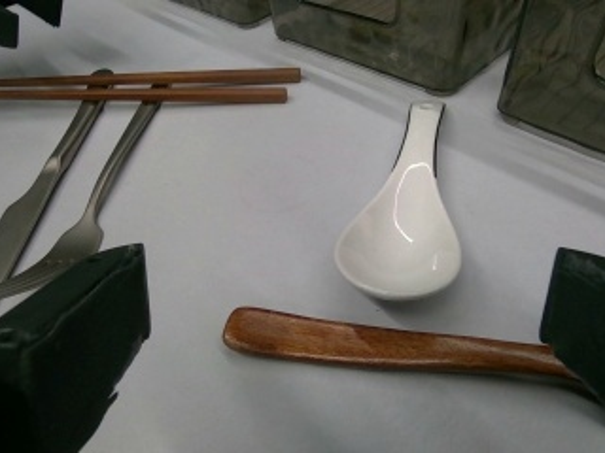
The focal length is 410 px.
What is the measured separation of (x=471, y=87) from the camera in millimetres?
222

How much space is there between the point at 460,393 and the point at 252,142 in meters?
0.15

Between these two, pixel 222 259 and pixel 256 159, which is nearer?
pixel 222 259

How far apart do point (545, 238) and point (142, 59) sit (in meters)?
0.30

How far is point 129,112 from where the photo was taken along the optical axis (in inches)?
10.22

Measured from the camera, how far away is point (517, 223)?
15.9 cm

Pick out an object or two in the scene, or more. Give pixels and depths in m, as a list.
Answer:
- white spoon (403, 234): 0.151 m

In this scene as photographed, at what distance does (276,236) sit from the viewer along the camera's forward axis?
0.569ft

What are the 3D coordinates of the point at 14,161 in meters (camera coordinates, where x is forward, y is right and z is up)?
(0.244, -0.172, 0.039)

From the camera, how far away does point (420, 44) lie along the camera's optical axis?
0.692ft

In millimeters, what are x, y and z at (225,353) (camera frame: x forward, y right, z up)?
(142, -26, -44)

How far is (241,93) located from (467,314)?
177mm

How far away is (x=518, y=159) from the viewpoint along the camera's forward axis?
0.18 meters

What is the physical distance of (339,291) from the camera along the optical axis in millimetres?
151

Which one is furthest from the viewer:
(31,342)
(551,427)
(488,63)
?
(488,63)

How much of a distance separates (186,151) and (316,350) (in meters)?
0.14

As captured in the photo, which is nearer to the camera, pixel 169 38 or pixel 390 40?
pixel 390 40

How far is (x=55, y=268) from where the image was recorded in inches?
6.95
